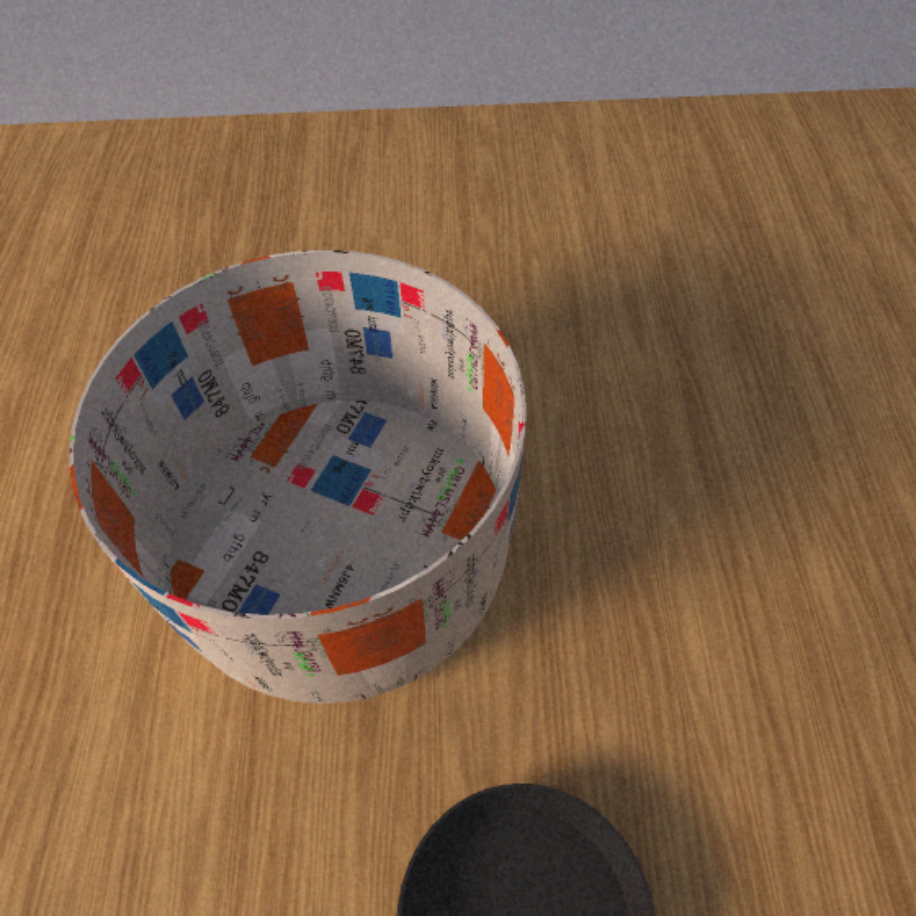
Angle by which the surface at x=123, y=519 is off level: 89°
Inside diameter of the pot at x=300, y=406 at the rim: 6.1 inches
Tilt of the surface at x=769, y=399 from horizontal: 0°
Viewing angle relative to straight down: 33°
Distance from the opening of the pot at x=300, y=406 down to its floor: 3.7 inches
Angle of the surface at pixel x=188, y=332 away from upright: 0°
